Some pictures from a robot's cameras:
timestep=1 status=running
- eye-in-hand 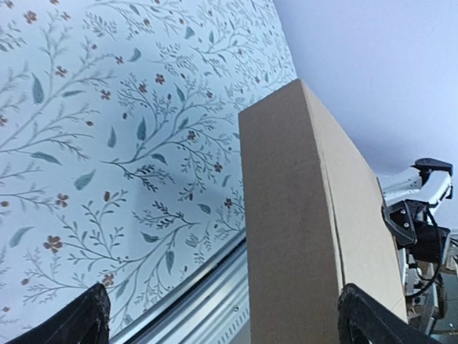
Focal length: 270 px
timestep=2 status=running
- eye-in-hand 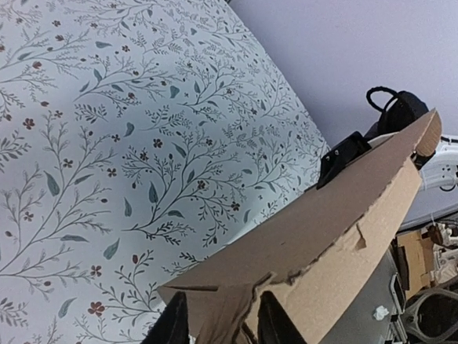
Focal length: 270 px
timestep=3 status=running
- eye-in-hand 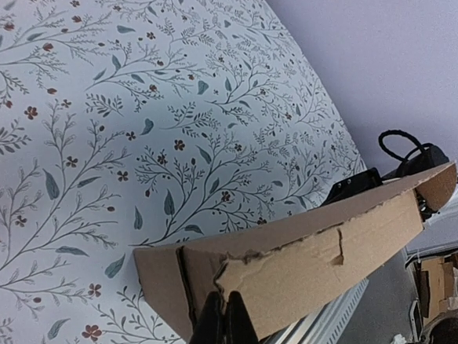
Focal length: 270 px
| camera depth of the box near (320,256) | 154 millimetres |
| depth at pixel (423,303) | 706 millimetres |
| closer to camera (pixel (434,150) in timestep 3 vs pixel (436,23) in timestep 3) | pixel (434,150) in timestep 3 |
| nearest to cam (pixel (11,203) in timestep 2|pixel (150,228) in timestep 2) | pixel (11,203) in timestep 2 |
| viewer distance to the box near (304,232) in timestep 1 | 145 millimetres |
